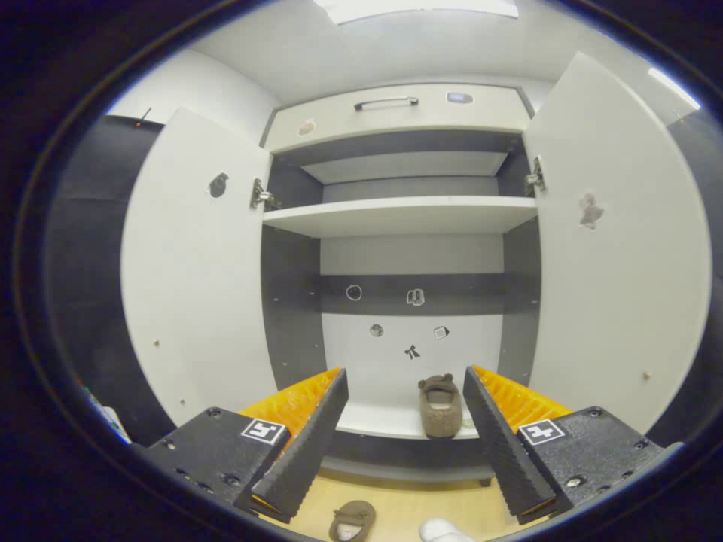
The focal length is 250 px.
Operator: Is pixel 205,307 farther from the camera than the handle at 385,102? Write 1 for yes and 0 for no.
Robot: 0
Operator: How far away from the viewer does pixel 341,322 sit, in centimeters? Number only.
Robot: 64.7
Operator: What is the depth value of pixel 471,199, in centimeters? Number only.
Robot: 31.7
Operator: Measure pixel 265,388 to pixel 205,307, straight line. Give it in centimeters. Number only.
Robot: 21.0
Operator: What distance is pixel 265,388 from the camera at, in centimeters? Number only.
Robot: 37.3
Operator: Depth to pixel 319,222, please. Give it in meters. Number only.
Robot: 0.462
